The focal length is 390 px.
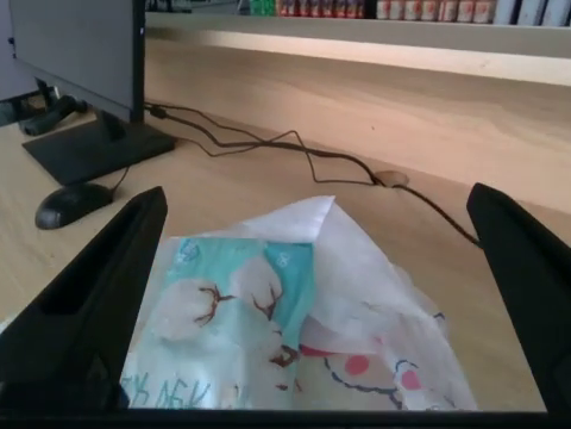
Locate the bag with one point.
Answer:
(352, 249)

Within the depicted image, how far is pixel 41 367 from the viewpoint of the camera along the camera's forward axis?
0.07m

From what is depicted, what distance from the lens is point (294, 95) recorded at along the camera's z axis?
1.960 ft

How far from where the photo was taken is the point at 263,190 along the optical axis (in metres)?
0.48

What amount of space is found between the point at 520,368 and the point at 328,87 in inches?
16.27

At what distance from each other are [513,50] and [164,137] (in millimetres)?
489

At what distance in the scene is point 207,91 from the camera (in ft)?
2.42

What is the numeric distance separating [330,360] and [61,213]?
0.35 metres

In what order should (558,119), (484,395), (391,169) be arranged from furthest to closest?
(391,169), (558,119), (484,395)

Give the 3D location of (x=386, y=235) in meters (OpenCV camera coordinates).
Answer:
(0.104, 0.022, 0.403)

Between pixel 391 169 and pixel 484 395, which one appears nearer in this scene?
pixel 484 395

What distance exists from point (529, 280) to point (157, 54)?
2.745ft

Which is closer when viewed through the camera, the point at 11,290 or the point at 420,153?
the point at 11,290

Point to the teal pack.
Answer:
[220,297]

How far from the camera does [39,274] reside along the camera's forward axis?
35.9 centimetres

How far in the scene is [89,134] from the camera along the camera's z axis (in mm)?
667

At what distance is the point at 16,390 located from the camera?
6.1cm

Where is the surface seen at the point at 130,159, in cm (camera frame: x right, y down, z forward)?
(-22.5, -8.0, 57.6)

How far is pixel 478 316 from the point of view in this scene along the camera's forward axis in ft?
1.00
